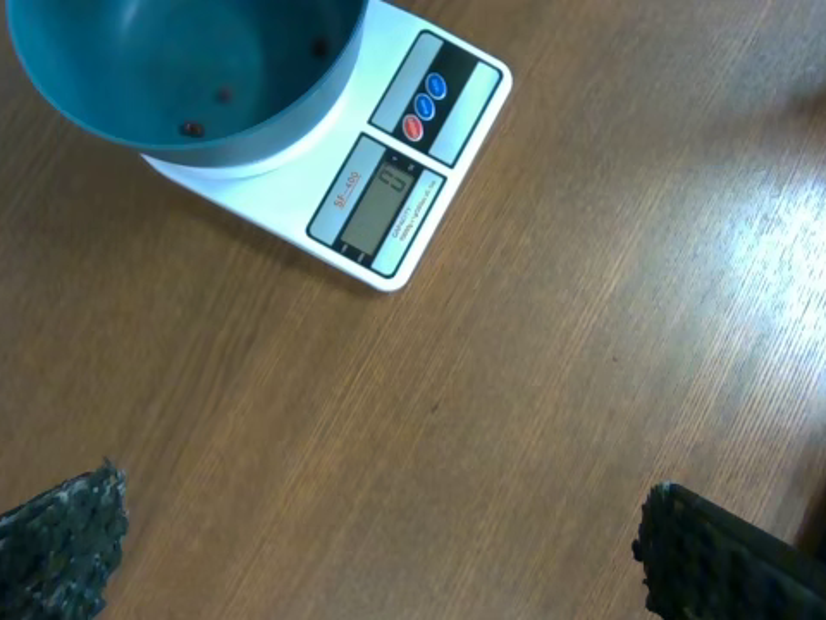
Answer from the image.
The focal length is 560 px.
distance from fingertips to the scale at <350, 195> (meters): 0.242
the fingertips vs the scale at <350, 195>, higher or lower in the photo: lower
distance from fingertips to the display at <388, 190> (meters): 0.244
